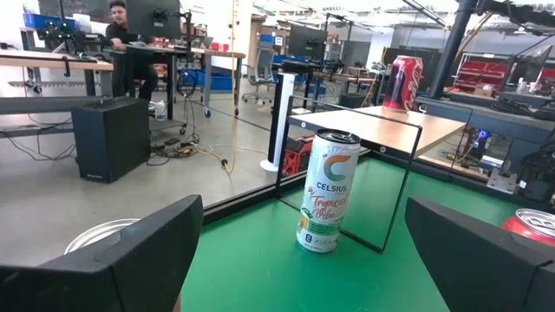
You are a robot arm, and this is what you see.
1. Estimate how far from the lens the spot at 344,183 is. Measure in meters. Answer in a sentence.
Relative to the camera, the spot at 344,183 sits at a depth of 0.332m.
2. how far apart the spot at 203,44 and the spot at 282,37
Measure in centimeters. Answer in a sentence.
Going straight from the spot at 203,44 to the spot at 282,37 covers 112.8cm.
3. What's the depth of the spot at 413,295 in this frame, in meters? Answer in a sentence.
The distance between the lens and the spot at 413,295 is 0.317m.
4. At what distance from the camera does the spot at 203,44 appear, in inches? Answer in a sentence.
The spot at 203,44 lies at roughly 135.6in from the camera.
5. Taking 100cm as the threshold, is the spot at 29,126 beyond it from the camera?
Yep.
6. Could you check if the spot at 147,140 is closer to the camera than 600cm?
Yep.
